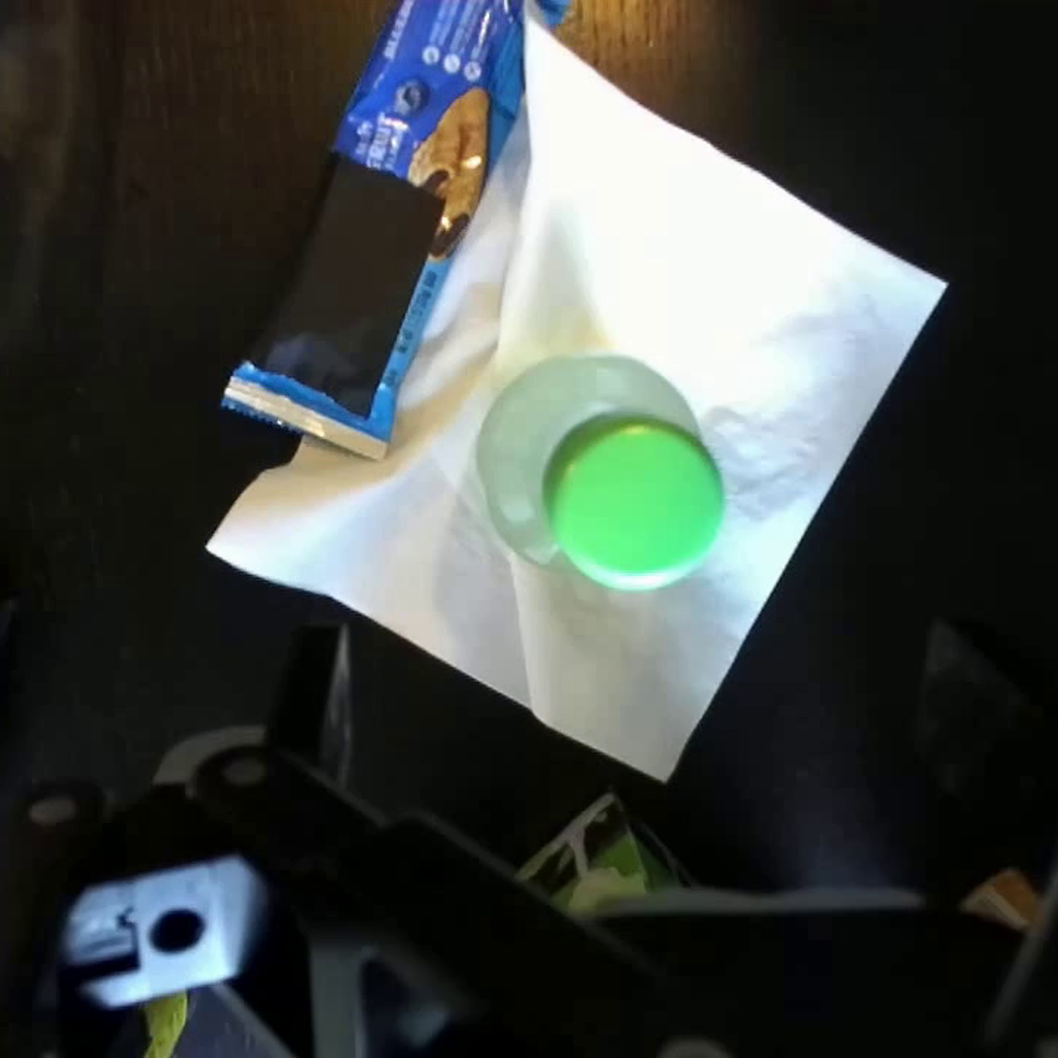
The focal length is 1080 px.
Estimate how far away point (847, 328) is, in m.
0.308
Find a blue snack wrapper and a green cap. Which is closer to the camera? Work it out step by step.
Blue snack wrapper: at (435, 105), depth ≈ 29.6 cm
Green cap: at (631, 479), depth ≈ 15.4 cm
Comparison: 15.4 < 29.6
Closer to the camera: green cap
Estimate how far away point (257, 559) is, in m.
0.310
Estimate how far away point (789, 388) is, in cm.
31.1
